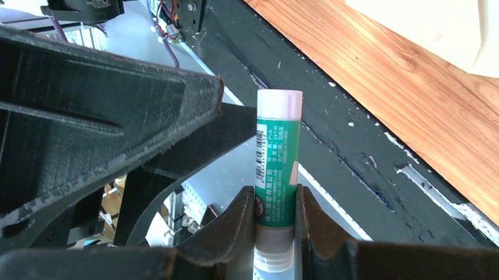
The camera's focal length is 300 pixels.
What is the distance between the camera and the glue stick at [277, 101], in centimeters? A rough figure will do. 12 centimeters
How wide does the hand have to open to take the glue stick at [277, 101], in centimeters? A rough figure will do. 2 centimeters
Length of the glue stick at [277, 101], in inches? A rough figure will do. 3 inches
